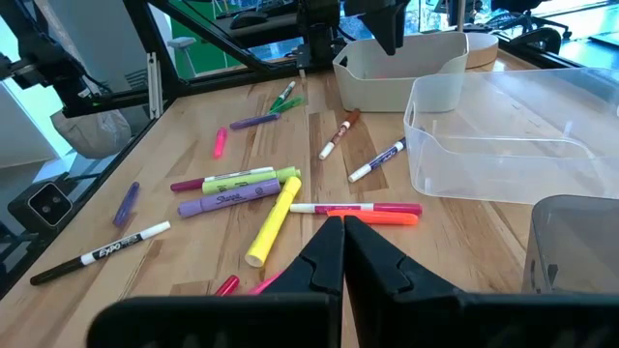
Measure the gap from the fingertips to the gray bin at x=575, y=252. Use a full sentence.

Right now, the gray bin at x=575, y=252 is 0.160 meters from the gripper tips.

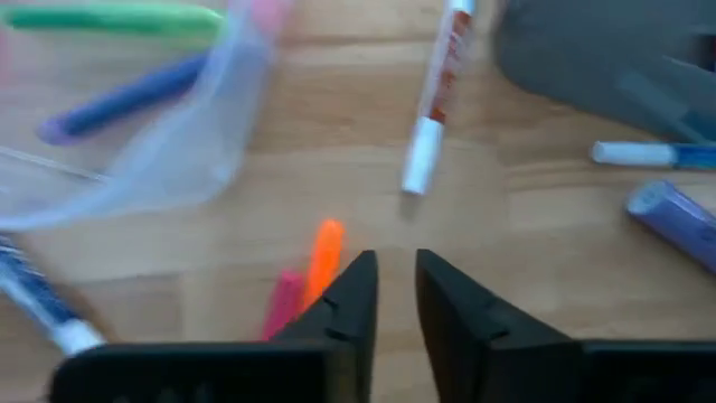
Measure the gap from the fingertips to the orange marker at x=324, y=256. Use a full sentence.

Right now, the orange marker at x=324, y=256 is 0.046 meters from the gripper tips.

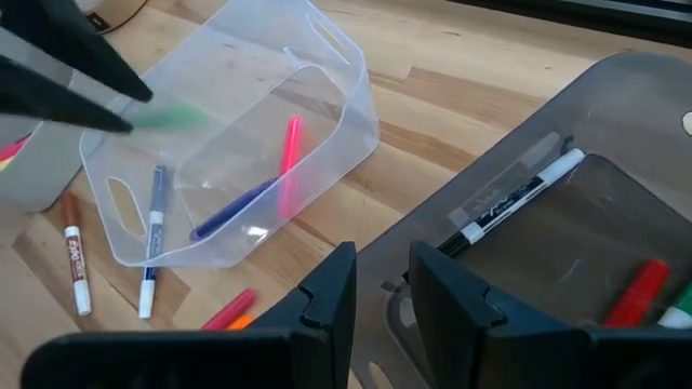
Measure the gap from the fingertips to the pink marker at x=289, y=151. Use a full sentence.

Right now, the pink marker at x=289, y=151 is 0.197 meters from the gripper tips.

